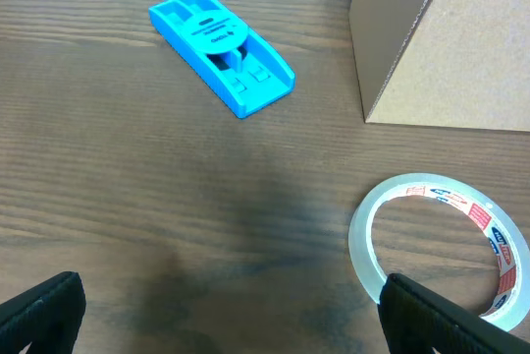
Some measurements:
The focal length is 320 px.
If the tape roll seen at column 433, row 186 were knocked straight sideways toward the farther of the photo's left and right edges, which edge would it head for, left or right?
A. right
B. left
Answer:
B.
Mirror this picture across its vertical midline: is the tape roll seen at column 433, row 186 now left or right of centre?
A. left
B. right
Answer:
A.
